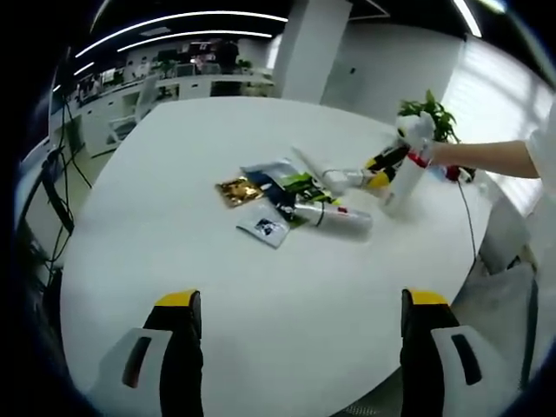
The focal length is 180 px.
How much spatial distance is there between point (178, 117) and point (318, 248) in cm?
64.3

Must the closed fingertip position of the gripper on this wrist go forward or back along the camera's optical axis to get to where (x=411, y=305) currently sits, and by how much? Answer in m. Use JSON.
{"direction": "back", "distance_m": 0.044}

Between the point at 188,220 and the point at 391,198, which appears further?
the point at 391,198

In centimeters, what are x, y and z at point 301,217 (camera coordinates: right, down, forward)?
(0.8, 0.5, 27.2)

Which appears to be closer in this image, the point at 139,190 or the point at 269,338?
the point at 269,338

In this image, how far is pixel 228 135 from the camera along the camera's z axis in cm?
43.1

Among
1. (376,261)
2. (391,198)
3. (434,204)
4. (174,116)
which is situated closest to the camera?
(376,261)

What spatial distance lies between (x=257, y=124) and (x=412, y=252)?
539mm

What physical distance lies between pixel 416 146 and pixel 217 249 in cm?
34.6

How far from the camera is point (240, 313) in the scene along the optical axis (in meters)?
0.158

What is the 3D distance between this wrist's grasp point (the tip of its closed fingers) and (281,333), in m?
0.073

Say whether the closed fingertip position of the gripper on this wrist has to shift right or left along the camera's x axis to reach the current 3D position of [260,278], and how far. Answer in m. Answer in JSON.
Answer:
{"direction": "left", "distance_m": 0.036}

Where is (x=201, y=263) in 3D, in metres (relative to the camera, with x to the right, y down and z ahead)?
(-0.107, 0.057, 0.185)

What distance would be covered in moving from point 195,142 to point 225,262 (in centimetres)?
33.5

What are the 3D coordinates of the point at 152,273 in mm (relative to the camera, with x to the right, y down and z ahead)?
(-164, 68, 155)

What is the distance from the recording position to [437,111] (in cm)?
67.5

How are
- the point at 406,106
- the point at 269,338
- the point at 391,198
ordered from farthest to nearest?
the point at 406,106 > the point at 391,198 > the point at 269,338

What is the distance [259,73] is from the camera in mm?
3837

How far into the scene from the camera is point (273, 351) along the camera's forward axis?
0.451ft

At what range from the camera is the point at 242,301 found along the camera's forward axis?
0.167 metres

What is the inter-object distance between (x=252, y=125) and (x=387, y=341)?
1.966 ft

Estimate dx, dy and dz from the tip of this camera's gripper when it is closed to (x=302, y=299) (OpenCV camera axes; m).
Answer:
(0.010, 0.042, 0.060)

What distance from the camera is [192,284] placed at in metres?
0.164

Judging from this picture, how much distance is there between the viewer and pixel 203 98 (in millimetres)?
736

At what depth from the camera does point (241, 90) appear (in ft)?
8.644

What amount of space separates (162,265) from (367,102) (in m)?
3.133

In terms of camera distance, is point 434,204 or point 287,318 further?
point 434,204
